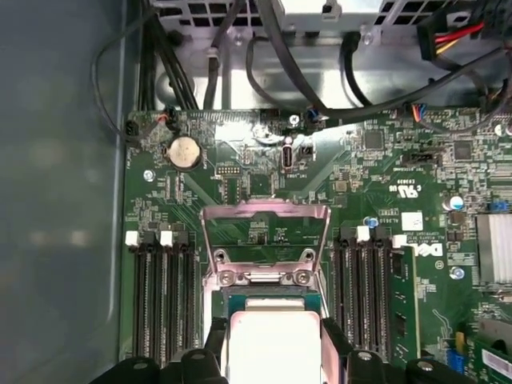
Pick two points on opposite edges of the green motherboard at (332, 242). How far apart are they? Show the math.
Real size ≈ 21.4 cm
Endpoints: (131, 237), (478, 247)
Apparent size = √((478 − 131)² + (247 − 237)²) = 347 px
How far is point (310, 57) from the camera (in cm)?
22.8
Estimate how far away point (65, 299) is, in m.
0.146
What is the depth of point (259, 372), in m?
0.130
